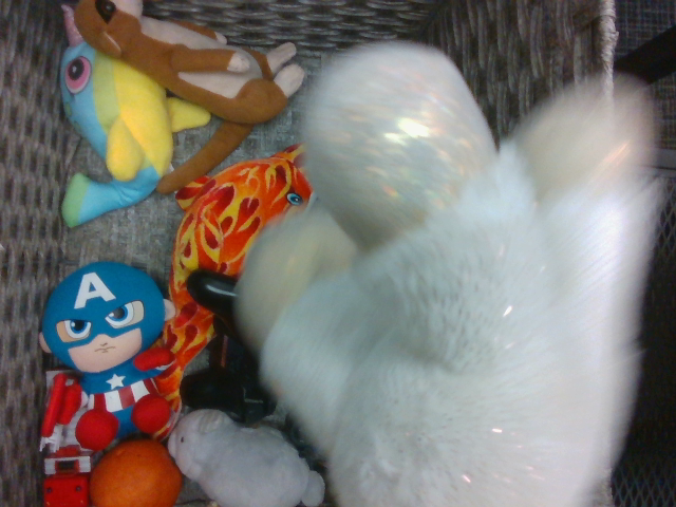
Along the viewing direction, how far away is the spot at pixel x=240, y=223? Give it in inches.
19.2
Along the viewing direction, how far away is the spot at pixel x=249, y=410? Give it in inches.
20.5
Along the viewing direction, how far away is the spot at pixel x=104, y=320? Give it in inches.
18.8
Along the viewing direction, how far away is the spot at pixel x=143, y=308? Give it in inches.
19.5
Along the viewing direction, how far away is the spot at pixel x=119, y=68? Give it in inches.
19.0
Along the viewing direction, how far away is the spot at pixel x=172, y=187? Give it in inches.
21.2
